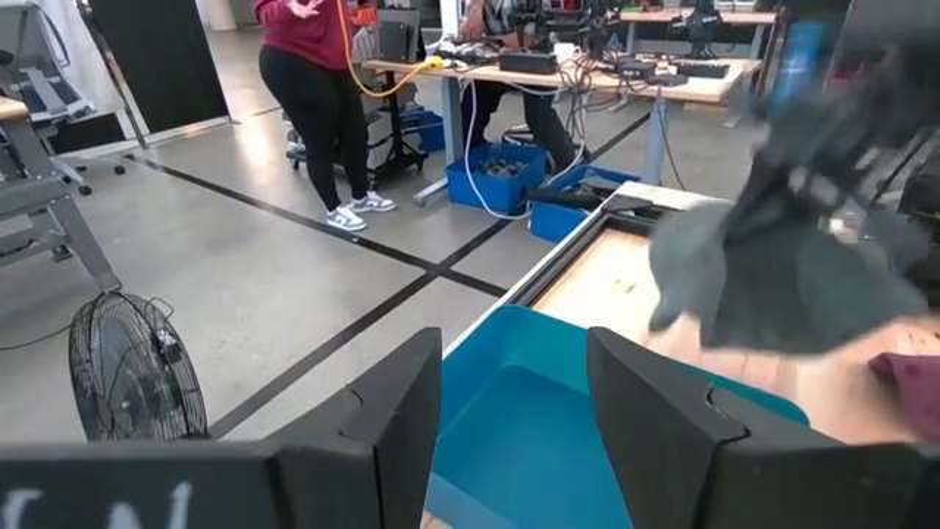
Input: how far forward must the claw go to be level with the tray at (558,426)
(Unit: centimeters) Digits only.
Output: 24.1
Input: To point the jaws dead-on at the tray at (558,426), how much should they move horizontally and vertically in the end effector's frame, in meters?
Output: right: 0.062 / down: 0.211
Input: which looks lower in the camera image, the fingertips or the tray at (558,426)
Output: the tray at (558,426)
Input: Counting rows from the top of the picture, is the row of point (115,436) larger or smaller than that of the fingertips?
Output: larger
